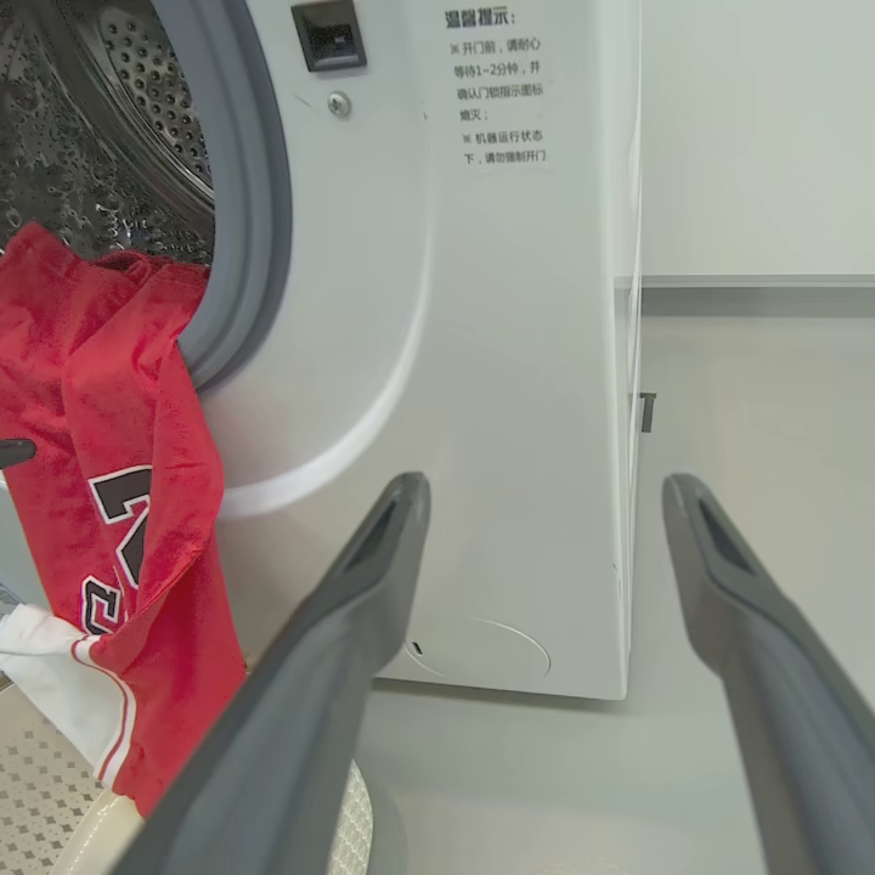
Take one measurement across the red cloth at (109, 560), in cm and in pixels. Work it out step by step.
Physical span ≈ 33.7 cm
Edges: (81, 259), (131, 798)
Span in the image = √((131 - 81)² + (798 - 259)²) = 541 px
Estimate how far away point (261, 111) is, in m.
0.209
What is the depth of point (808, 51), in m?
0.626
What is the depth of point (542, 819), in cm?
40.6
